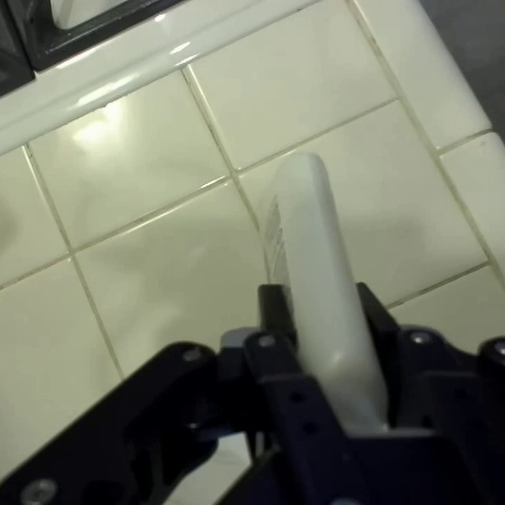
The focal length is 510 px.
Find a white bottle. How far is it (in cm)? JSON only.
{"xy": [307, 265], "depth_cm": 15.4}
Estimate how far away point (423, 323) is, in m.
0.289
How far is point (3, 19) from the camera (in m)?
0.356
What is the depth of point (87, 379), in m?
0.311
